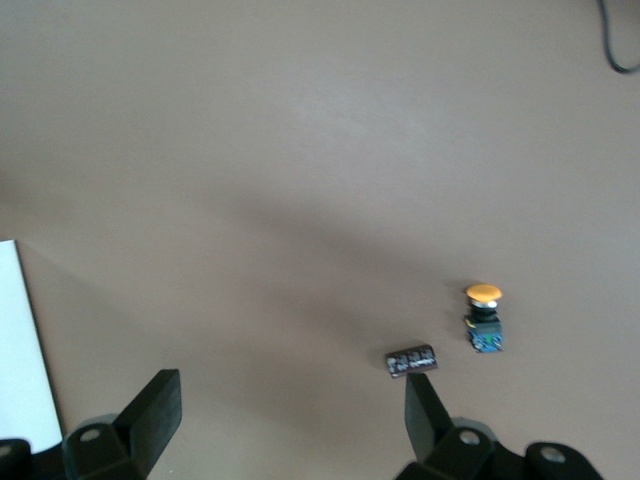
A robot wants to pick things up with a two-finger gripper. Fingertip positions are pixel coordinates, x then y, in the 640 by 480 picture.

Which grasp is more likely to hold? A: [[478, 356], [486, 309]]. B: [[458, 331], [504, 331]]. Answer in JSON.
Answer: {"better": "B", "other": "finger_hits_object"}

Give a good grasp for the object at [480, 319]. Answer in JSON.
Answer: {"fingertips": [[457, 318], [503, 314]]}

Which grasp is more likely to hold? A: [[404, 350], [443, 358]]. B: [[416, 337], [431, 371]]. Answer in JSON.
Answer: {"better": "B", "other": "finger_hits_object"}

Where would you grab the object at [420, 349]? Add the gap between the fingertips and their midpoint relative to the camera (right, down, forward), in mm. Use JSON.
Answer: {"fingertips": [[403, 337], [414, 368]], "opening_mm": 47, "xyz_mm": [114, 147, 510]}

